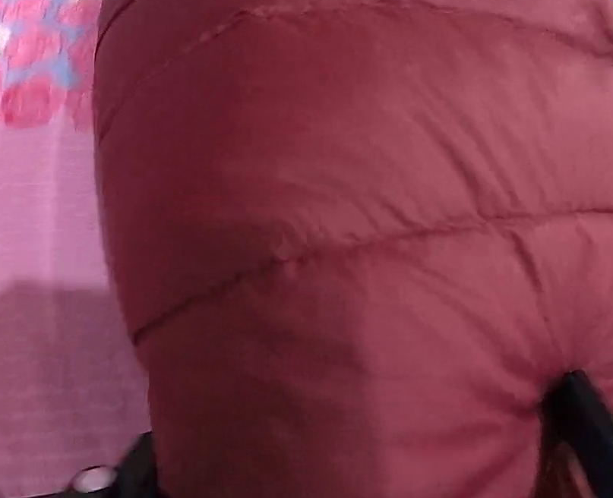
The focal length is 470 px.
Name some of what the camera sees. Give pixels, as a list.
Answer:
- puffy dark-red quilted jacket (393, 184)

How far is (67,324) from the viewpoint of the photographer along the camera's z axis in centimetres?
14.2

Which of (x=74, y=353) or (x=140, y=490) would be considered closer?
(x=140, y=490)

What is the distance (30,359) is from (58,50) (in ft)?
0.474

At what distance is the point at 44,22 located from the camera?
191 mm

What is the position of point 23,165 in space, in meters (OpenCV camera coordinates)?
(-0.115, -0.034, 0.162)

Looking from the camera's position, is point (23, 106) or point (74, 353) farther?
point (23, 106)

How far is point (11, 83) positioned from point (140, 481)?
0.188 m

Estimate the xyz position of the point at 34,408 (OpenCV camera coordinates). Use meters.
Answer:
(-0.089, 0.048, 0.125)

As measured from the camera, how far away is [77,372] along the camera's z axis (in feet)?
0.444

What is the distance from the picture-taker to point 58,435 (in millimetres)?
124

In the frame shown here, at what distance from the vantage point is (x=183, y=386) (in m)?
0.073

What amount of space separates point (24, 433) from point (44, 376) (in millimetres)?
20

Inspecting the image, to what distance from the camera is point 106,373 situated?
13.8cm

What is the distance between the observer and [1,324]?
0.436 ft

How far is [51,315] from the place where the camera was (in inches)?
5.54
